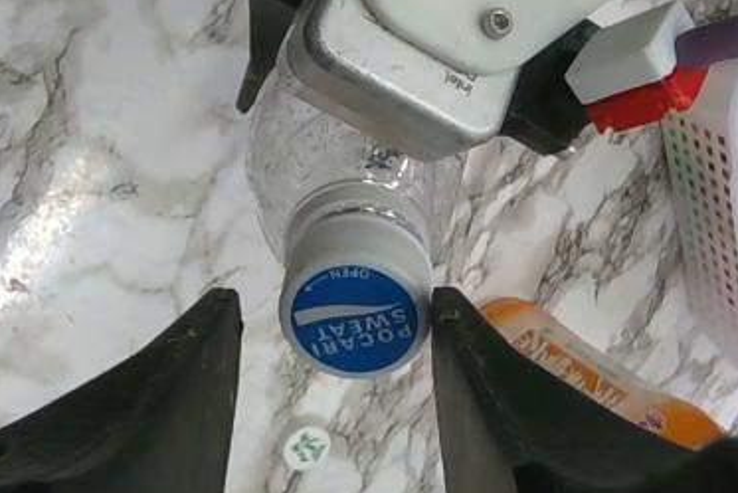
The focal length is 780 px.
width of the white cap @ (357, 288)	3 centimetres.
larger camera distance the bottle @ (353, 210) or the marble	The marble.
range to the white cap @ (357, 288)	15 centimetres.
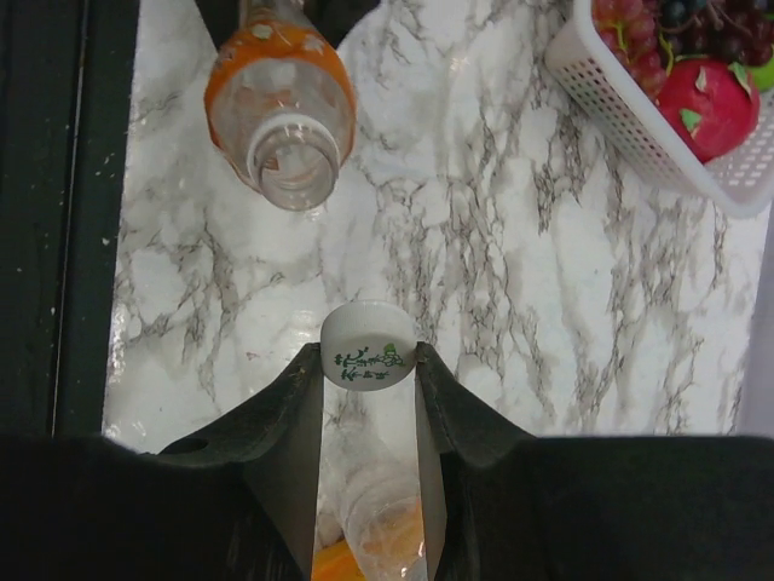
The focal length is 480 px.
larger camera distance the white cap or the orange bottle @ (278, 96)	The orange bottle.
